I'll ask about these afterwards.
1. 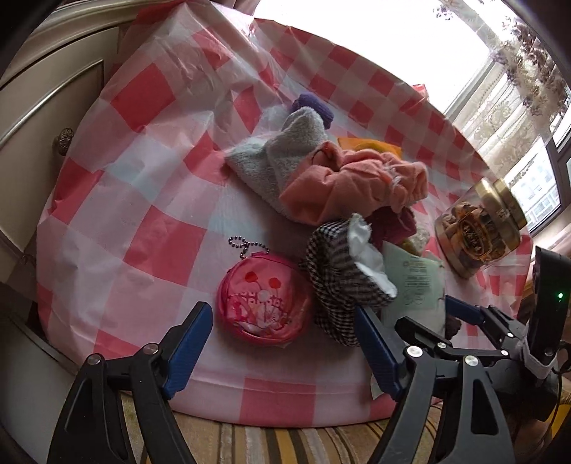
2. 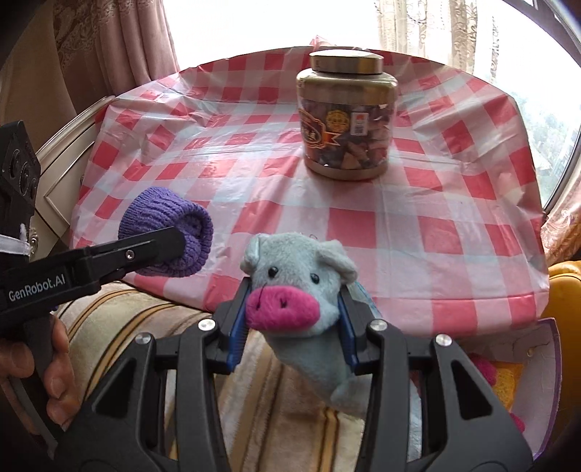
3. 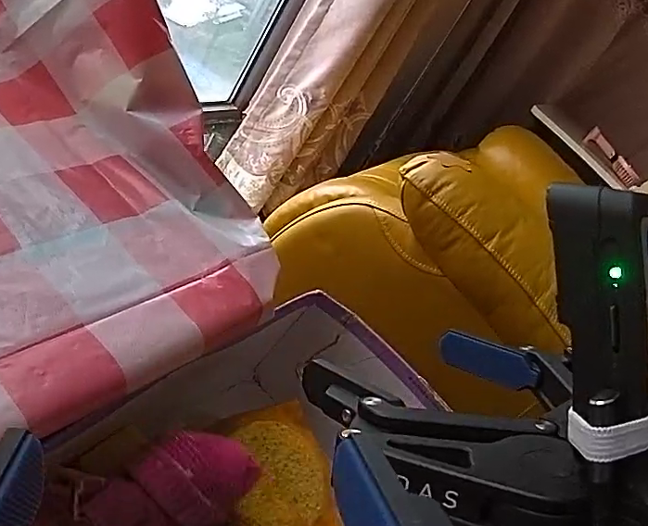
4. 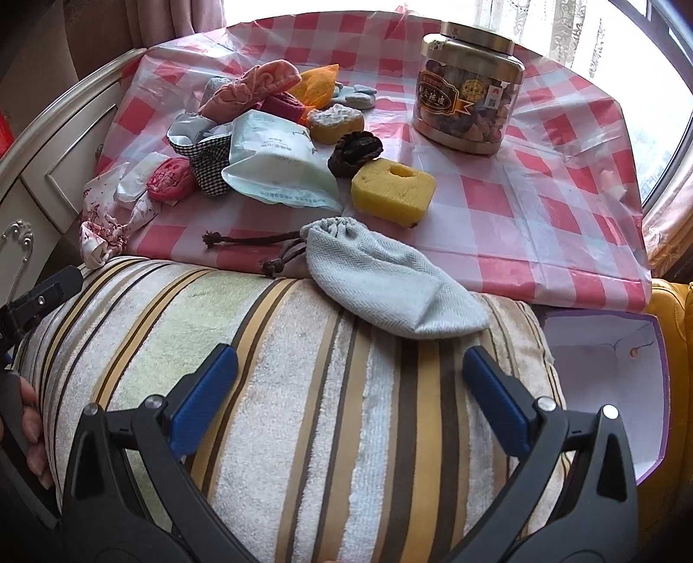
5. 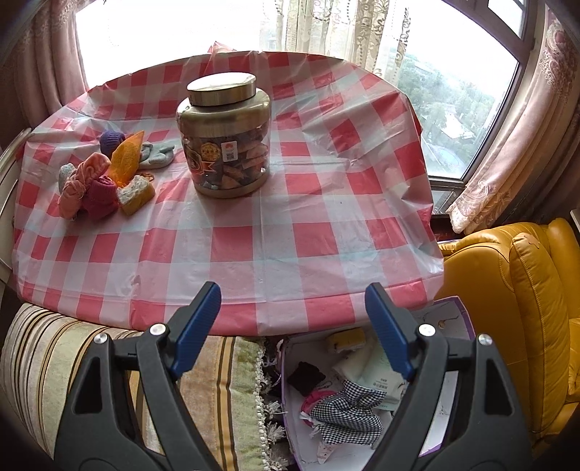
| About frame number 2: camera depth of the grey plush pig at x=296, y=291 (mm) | 88 |
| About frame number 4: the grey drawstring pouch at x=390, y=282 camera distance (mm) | 135 |
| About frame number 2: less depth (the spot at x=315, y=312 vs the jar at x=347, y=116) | spot at x=315, y=312 |
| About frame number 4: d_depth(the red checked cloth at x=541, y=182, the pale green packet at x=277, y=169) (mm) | 86 |
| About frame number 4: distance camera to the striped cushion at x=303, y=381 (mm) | 104 |
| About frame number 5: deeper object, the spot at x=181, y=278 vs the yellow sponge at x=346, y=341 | yellow sponge at x=346, y=341 |
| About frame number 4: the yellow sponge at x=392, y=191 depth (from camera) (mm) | 207 |
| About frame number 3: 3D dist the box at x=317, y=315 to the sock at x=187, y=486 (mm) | 198 |
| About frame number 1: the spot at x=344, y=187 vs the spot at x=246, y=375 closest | spot at x=246, y=375 |
